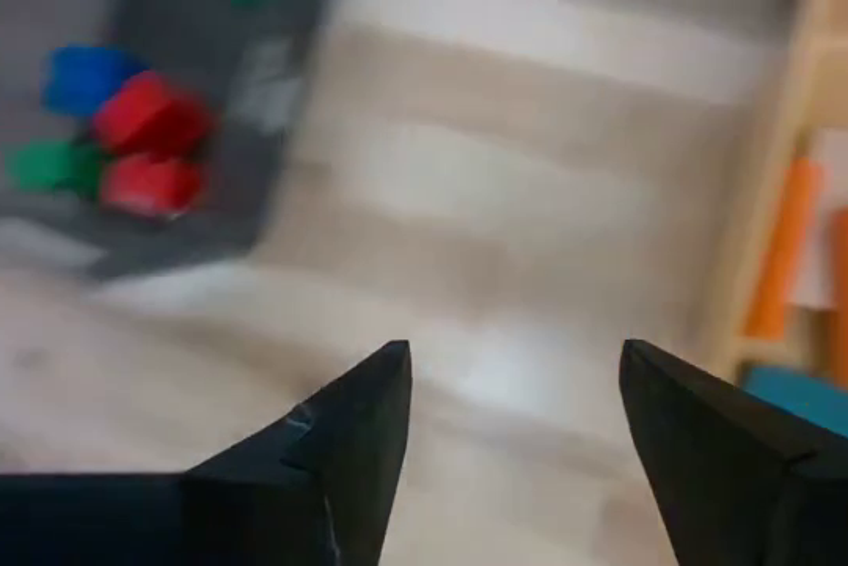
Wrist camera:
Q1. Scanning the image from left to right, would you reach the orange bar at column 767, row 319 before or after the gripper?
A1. After.

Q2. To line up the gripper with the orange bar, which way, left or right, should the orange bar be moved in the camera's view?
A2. Left.

